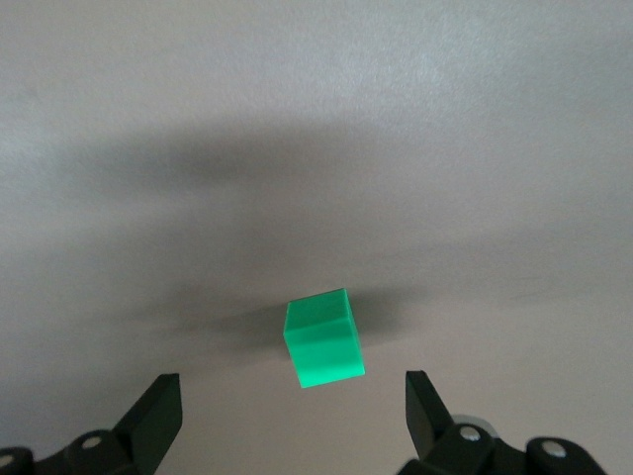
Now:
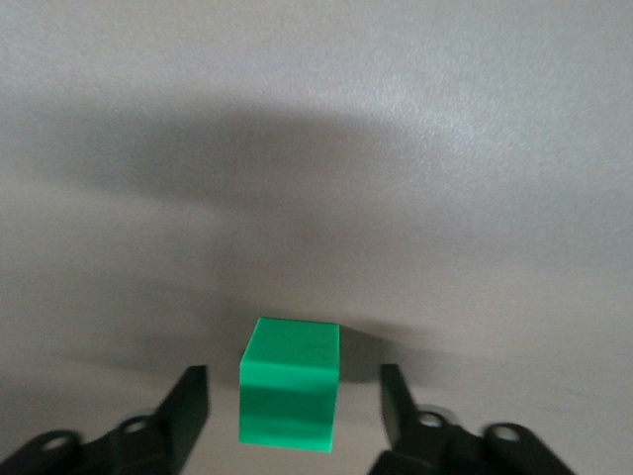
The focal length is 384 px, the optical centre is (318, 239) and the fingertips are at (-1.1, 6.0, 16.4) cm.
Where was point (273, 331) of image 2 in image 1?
[300, 307]
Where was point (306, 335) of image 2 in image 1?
[324, 303]
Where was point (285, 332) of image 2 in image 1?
[309, 305]
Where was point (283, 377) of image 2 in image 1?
[315, 333]
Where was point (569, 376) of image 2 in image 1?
[525, 267]
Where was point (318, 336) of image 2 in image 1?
[333, 300]
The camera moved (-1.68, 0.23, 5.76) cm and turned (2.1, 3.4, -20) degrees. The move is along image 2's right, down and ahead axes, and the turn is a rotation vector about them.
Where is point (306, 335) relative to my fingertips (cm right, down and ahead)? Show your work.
Match in image 1: (324, 303)
Lens distortion: small
With the camera's turn undone = (324, 303) rotated by (-2.1, -3.4, 20) degrees = (277, 312)
Disparity in x = 277 - 306 = -29 px
Pixels from centre = 277 - 318 = -41 px
Depth = (focal length · move right - pixels from centre · move ahead) / disparity = (384 · (-1.68) - (-41) · 5.76) / (-29) = (-645.12 - (-236.16)) / (-29) = -408.96 / (-29) = 14.1 cm
Right of the camera = (x - centre x) · depth / focal length = (306 - 318) · 14.1 / 384 = -0.4 cm
Down from the camera = (y - centre y) · depth / focal length = (335 - 239) · 14.1 / 384 = 3.5 cm
From the fingertips = (right, down, depth) - fingertips = (-0.4, 3.5, 14.1) - (-1.1, 6.0, 16.4) = (0.7, -2.5, -2.3) cm
Is that point where the fingertips would close? no
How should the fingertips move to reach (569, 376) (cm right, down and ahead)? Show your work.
Match in image 1: (525, 267)
Lens distortion: small
With the camera's turn undone = (525, 267) rotated by (-2.1, -3.4, 20) degrees = (474, 344)
Disparity in x = 474 - 569 = -95 px
Pixels from centre = 474 - 318 = 156 px
Depth = (focal length · move right - pixels from centre · move ahead) / disparity = (384 · (-1.68) - 156 · 5.76) / (-95) = (-645.12 - 898.56) / (-95) = -1543.68 / (-95) = 16.2 cm
Right of the camera ≈ 10.7 cm
Down from the camera ≈ 5.9 cm
From the fingertips = (right, down, depth) - fingertips = (10.7, 5.9, 16.2) - (-1.1, 6.0, 16.4) = (11.8, -0.1, -0.2) cm
Is that point where the fingertips would close? no
